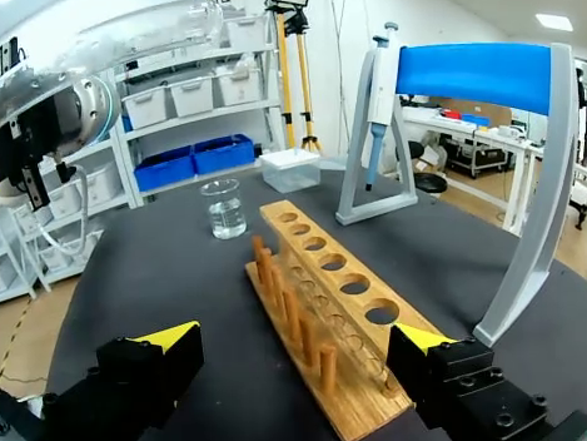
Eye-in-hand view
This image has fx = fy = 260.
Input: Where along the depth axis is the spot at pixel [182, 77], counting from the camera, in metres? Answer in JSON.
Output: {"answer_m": 1.742}
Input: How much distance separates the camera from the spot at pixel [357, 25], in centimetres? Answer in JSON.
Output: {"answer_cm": 218.2}
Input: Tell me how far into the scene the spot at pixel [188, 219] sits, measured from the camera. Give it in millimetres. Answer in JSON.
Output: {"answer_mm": 515}
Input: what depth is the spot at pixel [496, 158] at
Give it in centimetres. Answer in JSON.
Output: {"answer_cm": 267.9}
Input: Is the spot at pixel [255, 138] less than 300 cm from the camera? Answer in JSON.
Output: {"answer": true}
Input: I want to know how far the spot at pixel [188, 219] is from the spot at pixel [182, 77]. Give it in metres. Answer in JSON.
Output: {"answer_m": 1.804}
